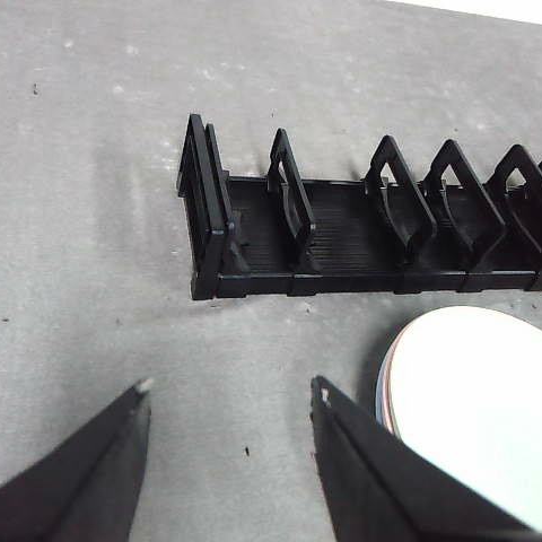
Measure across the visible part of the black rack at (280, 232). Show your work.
Physical size ~ 12.7 cm
Edges: (381, 141), (381, 290)
Size in the image = 290 - 141 = 149 px
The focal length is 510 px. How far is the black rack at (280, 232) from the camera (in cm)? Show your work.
Depth = focal length * physical size / size in the image = 510 * 12.7 / 149 = 43.5 cm
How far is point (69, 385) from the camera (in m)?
0.322
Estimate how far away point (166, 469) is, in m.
0.305
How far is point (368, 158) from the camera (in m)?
0.526
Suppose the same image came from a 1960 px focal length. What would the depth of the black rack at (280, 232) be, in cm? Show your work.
Depth = focal length * physical size / size in the image = 1960 * 12.7 / 149 = 167.1 cm
